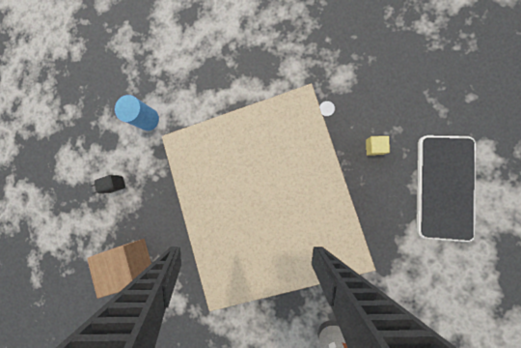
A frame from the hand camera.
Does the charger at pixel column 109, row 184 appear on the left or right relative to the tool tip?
left
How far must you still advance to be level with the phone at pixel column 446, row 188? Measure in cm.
approx. 19.4 centimeters
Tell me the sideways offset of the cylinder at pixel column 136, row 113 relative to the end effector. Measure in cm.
15.2 centimeters to the left
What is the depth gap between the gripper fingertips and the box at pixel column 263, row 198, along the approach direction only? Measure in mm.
approx. 163 millimeters
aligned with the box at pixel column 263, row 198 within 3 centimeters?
no
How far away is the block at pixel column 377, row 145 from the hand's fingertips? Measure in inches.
approx. 11.5 inches
